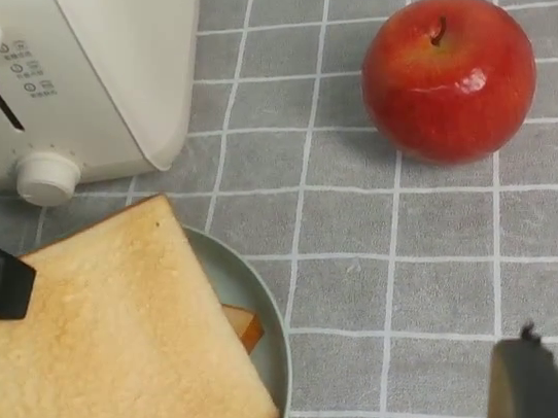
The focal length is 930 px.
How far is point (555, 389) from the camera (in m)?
0.097
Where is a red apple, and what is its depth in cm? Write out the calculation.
Pixel: (448, 62)
Edges: (410, 155), (487, 1)
Size in pixels = sqrt((487 - 410)^2 + (155 - 1)^2) = 172 px
Actual size: about 7.9 cm
Depth = focal length * actual size / size in pixels = 930 * 7.9 / 172 = 42.7 cm
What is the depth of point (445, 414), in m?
0.402
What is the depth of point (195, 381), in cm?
38.9
